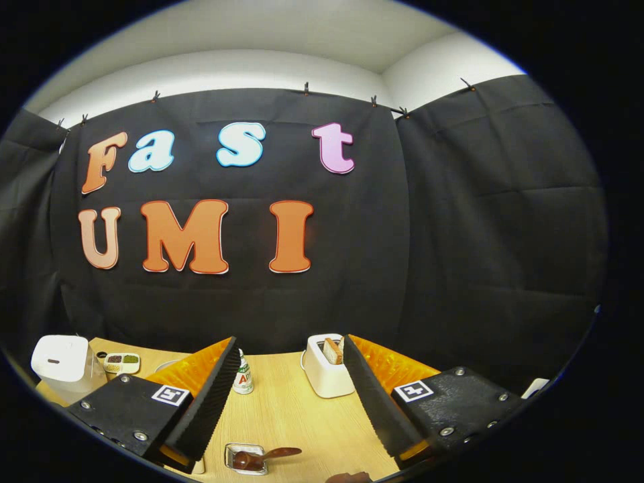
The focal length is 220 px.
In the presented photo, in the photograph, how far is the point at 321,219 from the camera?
84.6 cm

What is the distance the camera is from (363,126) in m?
0.93

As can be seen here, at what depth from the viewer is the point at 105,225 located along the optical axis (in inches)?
20.97

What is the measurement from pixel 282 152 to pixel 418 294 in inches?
37.25

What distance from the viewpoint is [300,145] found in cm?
81.0

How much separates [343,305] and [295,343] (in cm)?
27.9

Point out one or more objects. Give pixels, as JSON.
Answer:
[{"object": "small metal tray", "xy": [245, 460]}]

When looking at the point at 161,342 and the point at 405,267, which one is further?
the point at 405,267

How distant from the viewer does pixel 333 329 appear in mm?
887

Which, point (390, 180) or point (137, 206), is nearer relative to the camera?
point (137, 206)

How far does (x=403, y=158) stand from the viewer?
1.04 m

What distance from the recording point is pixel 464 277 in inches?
30.21

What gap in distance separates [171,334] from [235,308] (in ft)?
1.08

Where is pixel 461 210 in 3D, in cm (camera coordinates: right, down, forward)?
(61.7, -15.0, 79.1)

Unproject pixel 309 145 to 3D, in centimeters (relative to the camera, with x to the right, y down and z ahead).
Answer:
(-3.7, -45.6, 82.3)

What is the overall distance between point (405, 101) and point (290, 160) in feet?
4.10

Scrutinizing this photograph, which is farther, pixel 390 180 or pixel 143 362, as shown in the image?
pixel 390 180

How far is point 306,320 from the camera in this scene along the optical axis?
84.1cm
